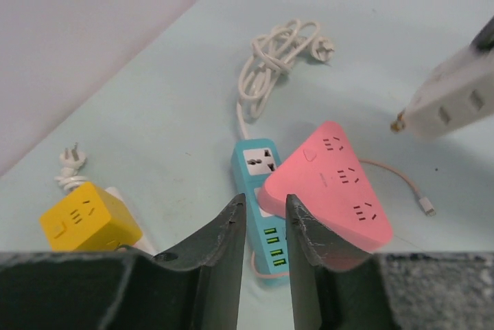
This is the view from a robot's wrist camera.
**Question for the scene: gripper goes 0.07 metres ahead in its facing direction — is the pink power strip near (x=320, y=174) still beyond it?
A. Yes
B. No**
A.

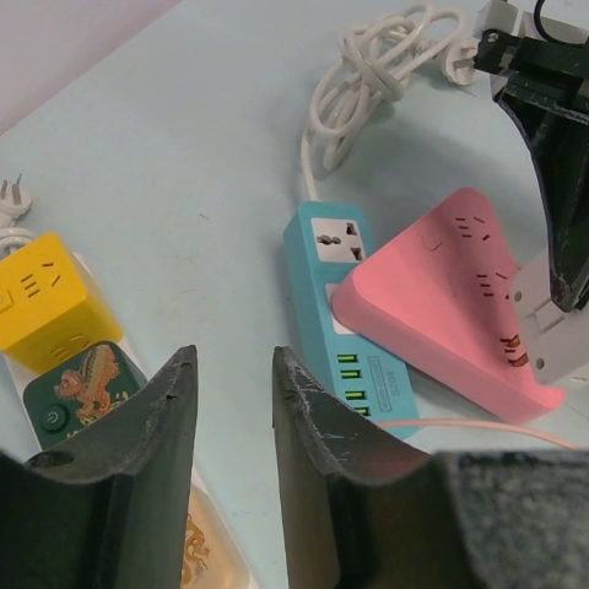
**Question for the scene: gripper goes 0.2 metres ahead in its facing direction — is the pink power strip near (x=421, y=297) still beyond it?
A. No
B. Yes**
A.

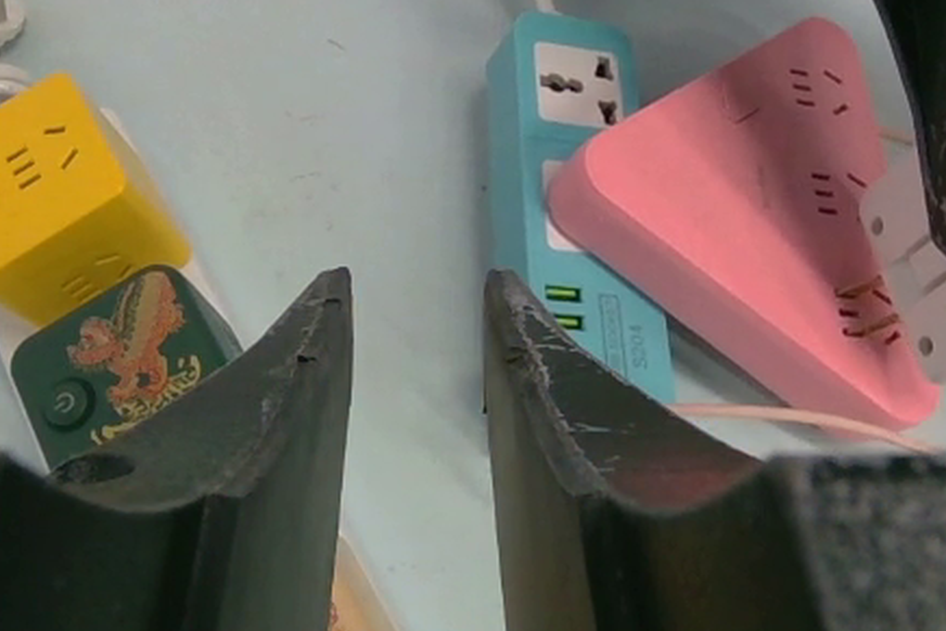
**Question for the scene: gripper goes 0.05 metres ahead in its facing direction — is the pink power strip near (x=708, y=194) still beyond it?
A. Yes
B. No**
A.

